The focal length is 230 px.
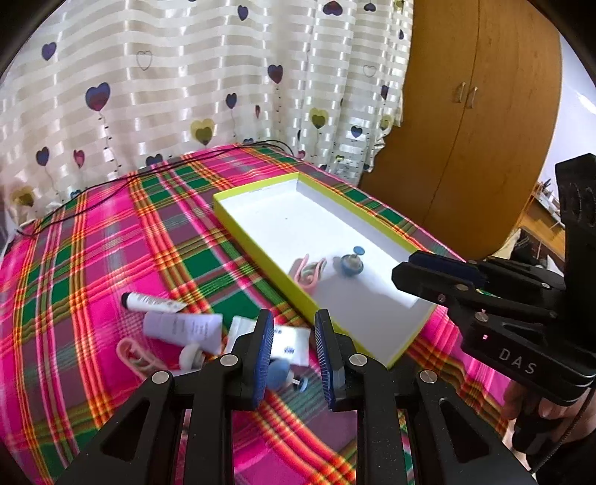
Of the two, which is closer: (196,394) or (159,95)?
(196,394)

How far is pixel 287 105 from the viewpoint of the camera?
59.0cm

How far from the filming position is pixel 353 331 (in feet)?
0.660

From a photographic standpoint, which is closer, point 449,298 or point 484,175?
point 449,298

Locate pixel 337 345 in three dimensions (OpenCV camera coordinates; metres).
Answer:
(0.017, 0.036, 0.089)

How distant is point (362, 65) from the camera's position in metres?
0.595

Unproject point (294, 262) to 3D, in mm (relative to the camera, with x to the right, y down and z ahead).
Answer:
(-3, 6, 256)

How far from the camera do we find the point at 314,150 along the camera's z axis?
785 millimetres

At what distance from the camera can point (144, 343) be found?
16.4 centimetres

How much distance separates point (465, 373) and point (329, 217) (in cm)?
27.2

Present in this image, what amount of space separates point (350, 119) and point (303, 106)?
9.66 inches

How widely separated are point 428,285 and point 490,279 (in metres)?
0.054

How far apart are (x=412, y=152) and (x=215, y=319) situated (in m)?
1.053

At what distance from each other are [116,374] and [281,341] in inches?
6.18

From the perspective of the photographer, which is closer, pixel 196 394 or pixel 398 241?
pixel 196 394

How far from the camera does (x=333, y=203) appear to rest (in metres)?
0.329

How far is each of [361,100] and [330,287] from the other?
803 millimetres

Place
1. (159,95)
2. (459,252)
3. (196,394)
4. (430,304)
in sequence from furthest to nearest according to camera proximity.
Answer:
(459,252), (159,95), (430,304), (196,394)

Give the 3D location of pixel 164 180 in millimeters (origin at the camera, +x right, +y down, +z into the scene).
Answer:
(-262, -153, 386)

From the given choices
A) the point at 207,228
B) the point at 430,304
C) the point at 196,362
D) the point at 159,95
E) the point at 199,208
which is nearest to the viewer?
the point at 196,362

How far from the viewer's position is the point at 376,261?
0.899 feet

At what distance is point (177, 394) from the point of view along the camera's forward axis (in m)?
0.060

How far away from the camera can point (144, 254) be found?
241 mm
